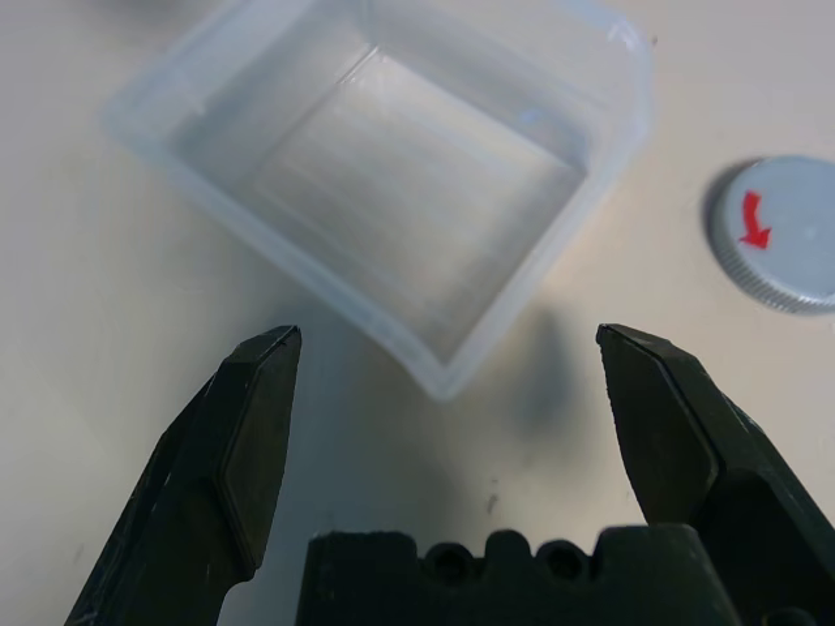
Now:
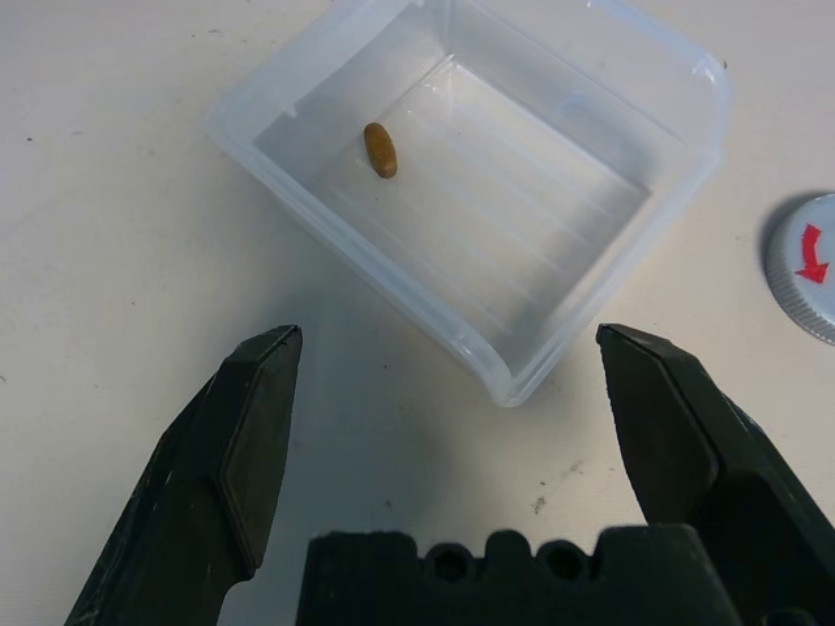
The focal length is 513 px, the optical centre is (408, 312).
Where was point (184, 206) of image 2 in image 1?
[106, 222]
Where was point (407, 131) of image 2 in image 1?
[335, 127]
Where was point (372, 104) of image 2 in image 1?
[294, 104]
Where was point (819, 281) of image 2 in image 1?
[763, 246]
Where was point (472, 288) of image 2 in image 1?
[409, 283]
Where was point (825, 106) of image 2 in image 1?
[755, 74]
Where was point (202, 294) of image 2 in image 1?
[127, 311]
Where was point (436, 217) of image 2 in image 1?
[367, 212]
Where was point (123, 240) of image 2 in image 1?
[41, 262]
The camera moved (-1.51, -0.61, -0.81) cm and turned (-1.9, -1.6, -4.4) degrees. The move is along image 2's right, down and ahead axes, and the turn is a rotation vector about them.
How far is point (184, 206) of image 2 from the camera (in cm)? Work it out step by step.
Match in image 1: (106, 222)
Lens distortion: small
Corrected for the turn = (106, 222) rotated by (1.9, 1.6, 4.4) degrees = (131, 184)
Disparity in x = 131 - 184 = -53 px
Pixels from centre = 131 - 408 = -277 px
Depth = (focal length * move right - pixels from centre * move ahead) / disparity = (513 * (-1.51) - (-277) * (-0.81)) / (-53) = (-774.63 - 224.37) / (-53) = -999 / (-53) = 18.8 cm
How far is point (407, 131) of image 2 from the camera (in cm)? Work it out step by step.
Match in image 1: (335, 127)
Lens distortion: small
Corrected for the turn = (335, 127) rotated by (1.9, 1.6, 4.4) degrees = (364, 104)
Disparity in x = 364 - 407 = -43 px
Pixels from centre = 364 - 408 = -44 px
Depth = (focal length * move right - pixels from centre * move ahead) / disparity = (513 * (-1.51) - (-44) * (-0.81)) / (-43) = (-774.63 - 35.64) / (-43) = -810.27 / (-43) = 18.8 cm
